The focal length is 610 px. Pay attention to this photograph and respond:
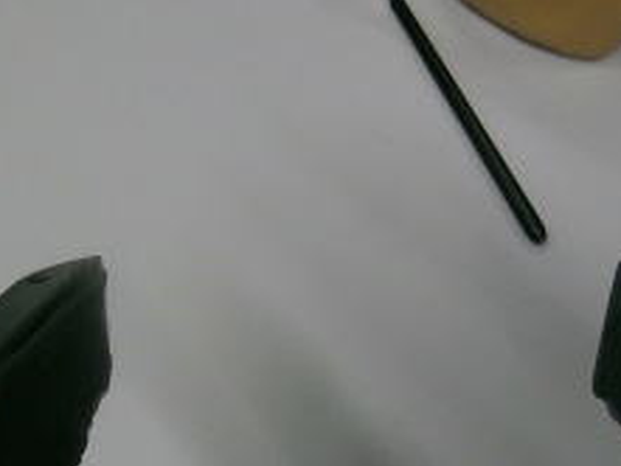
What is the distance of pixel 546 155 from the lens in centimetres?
20.0

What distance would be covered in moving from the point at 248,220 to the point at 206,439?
7.0cm

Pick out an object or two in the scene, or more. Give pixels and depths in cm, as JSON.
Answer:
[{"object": "thin black brush", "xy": [453, 96], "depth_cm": 21.2}]

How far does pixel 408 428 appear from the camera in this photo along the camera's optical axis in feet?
0.523

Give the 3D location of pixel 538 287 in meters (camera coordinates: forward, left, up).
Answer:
(0.176, -0.065, -0.016)

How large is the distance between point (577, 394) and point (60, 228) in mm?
166

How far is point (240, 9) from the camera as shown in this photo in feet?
0.820

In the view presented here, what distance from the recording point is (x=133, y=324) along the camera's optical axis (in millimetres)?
183

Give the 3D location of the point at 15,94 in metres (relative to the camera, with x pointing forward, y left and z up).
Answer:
(0.239, 0.116, 0.055)

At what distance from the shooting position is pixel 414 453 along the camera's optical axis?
156 mm

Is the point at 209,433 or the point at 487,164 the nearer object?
the point at 209,433

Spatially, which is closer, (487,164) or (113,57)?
(487,164)

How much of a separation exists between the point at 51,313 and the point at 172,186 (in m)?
0.136

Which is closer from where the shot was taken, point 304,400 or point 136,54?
point 304,400

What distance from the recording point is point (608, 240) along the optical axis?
0.182m

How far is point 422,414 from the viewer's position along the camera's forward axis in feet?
0.528

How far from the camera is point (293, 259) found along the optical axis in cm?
18.9
